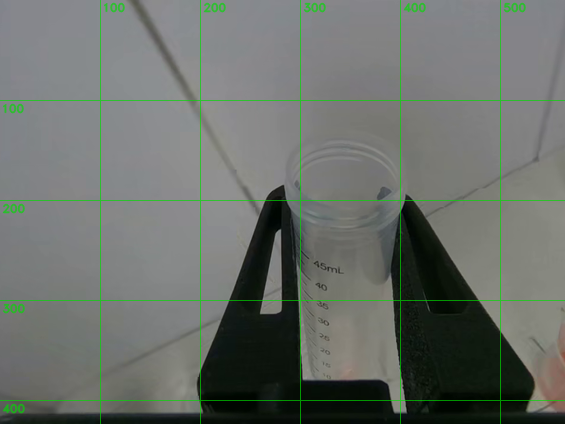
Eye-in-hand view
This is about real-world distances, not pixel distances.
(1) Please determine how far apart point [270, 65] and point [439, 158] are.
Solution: about 27.2 centimeters
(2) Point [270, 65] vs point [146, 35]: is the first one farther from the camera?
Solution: yes
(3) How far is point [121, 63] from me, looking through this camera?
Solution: about 29.4 centimeters
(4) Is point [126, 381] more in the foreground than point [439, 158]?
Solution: no
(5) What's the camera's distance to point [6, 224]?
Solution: about 35.6 centimeters
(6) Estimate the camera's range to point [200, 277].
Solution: about 48.9 centimeters
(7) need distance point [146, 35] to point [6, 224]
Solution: about 21.6 centimeters
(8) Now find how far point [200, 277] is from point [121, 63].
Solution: about 27.7 centimeters
